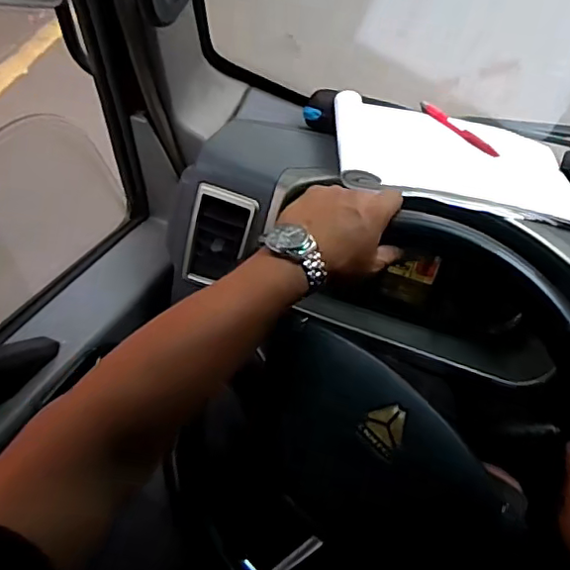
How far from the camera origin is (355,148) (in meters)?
0.723

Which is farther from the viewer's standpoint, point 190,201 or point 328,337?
point 190,201

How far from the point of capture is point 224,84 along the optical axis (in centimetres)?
81.1

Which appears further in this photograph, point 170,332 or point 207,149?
point 207,149

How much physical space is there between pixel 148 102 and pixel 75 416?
0.465 metres

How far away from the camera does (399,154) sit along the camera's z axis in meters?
0.736

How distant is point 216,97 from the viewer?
2.626 feet

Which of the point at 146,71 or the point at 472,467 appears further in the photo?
the point at 146,71

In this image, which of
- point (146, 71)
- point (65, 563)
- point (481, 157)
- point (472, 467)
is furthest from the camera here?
point (481, 157)

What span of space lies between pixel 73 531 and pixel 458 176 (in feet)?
1.952

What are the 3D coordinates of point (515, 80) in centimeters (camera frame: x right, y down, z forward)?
(32.2, -28.6, 79.4)

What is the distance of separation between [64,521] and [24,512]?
1.00 inches

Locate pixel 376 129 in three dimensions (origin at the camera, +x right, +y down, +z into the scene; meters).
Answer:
(0.121, -0.206, 0.750)

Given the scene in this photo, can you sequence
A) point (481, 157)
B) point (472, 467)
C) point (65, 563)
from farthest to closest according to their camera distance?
point (481, 157)
point (472, 467)
point (65, 563)

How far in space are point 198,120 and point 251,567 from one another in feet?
1.800

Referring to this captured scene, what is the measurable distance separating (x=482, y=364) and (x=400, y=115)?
1.145ft

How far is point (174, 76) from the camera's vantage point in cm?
74.3

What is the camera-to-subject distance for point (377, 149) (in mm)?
732

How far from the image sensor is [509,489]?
51.4 cm

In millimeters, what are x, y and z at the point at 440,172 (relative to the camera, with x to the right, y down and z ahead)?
(201, -145, 731)

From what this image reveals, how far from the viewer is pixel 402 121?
76.6 centimetres

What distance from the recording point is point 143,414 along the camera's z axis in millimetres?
394

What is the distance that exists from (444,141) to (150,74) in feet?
1.273
